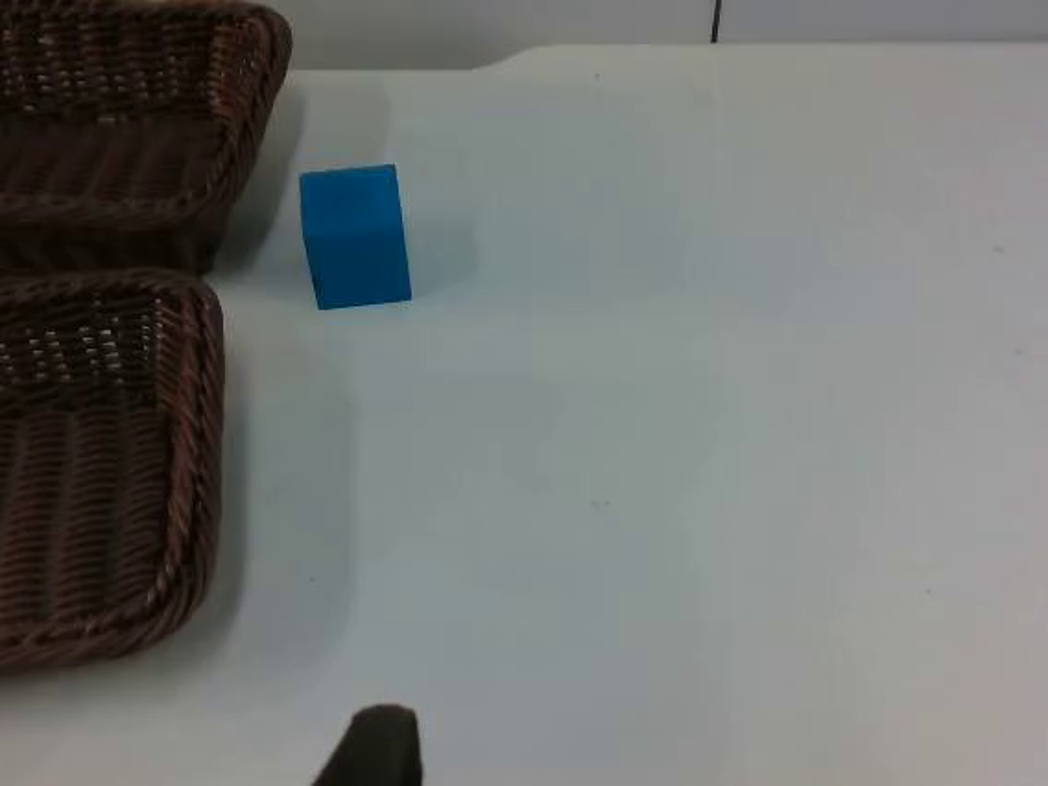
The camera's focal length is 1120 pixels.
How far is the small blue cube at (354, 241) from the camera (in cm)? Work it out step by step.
Real size ≈ 6.6 cm
Edges: (346, 170), (361, 304)
Apparent size = √((361 − 346)² + (304 − 170)²) = 135 px
Distance = focal length × real size / apparent size = 1120 × 6.6 / 135 = 54.8 cm
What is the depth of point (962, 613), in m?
0.442
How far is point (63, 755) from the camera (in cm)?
42.3
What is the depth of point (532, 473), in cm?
49.8
